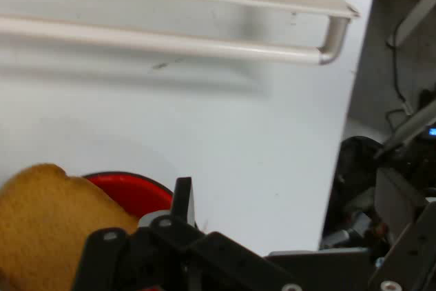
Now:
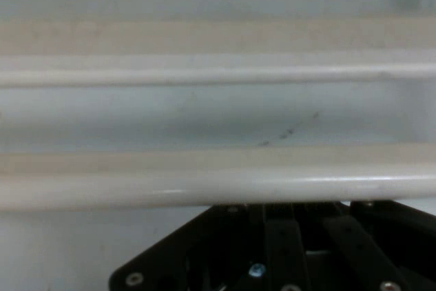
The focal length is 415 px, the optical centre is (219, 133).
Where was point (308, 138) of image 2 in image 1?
[197, 58]
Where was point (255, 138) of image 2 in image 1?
[170, 55]
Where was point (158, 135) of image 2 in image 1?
[120, 47]
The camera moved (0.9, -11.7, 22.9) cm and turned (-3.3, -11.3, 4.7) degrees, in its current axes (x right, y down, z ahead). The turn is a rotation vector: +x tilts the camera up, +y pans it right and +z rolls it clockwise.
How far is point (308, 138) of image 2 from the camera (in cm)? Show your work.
In image 1: (197, 58)
Lens distortion: small
Without the rotation = (197, 58) rotated by (3.3, 11.3, -4.7) degrees = (272, 31)
Parallax in y = 31 − 138 = -107 px
Pixels from centre = 31 − 133 = -102 px
Depth = (focal length × move down − pixels from centre × move ahead) / parallax = (415 × (-11.7) − (-102) × 22.9) / (-107) = (-4855.5 − (-2335.8)) / (-107) = -2519.7 / (-107) = 23.5 cm
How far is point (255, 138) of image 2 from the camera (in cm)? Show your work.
In image 1: (170, 55)
Lens distortion: small
Without the rotation = (170, 55) rotated by (3.3, 11.3, -4.7) degrees = (245, 31)
Parallax in y = 31 − 138 = -107 px
Pixels from centre = 31 − 133 = -102 px
Depth = (focal length × move down − pixels from centre × move ahead) / parallax = (415 × (-11.7) − (-102) × 22.9) / (-107) = (-4855.5 − (-2335.8)) / (-107) = -2519.7 / (-107) = 23.5 cm
